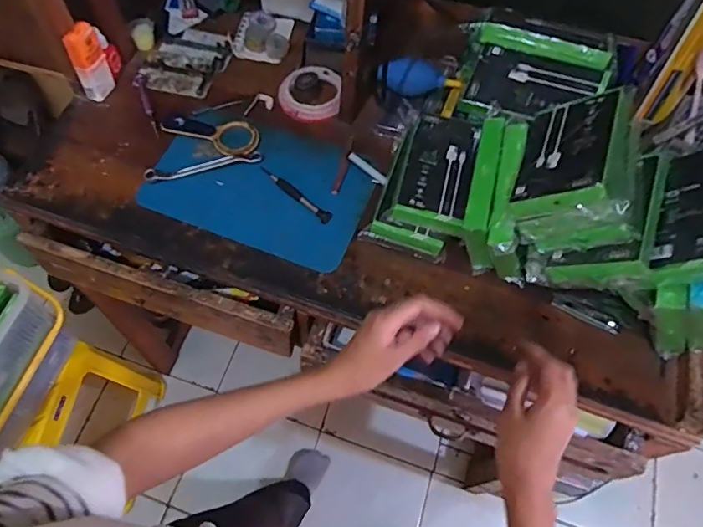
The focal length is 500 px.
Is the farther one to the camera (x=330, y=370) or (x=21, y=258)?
(x=21, y=258)

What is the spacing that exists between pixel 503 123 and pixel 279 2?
42.2cm

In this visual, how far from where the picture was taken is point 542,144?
0.58 m

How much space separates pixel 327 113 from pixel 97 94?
0.34 meters

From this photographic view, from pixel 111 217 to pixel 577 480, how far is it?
1.05m

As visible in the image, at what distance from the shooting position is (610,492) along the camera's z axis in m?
1.27

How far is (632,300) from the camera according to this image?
56.1cm

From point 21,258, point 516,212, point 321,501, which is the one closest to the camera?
point 516,212

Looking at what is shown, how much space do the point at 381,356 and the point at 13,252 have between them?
123.3 cm

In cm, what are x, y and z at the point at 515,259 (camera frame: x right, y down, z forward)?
(18.5, -0.3, 59.9)

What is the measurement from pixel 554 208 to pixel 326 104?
1.204 ft

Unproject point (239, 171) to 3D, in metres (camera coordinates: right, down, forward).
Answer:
(-0.155, -0.125, 0.669)

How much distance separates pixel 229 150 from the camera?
2.229ft

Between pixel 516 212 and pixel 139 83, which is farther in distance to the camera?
pixel 139 83

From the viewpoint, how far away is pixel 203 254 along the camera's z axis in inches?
23.90

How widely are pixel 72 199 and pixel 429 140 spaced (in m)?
0.47

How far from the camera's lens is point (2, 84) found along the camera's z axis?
116.8cm

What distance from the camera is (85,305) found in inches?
51.75

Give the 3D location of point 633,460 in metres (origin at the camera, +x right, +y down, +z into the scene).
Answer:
(0.296, 0.212, 0.561)

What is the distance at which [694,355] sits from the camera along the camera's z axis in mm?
579

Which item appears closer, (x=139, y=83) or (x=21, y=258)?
(x=139, y=83)

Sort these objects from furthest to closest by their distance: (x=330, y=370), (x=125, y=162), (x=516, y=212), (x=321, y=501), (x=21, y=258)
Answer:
(x=21, y=258)
(x=321, y=501)
(x=125, y=162)
(x=516, y=212)
(x=330, y=370)

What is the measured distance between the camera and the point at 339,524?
3.709ft
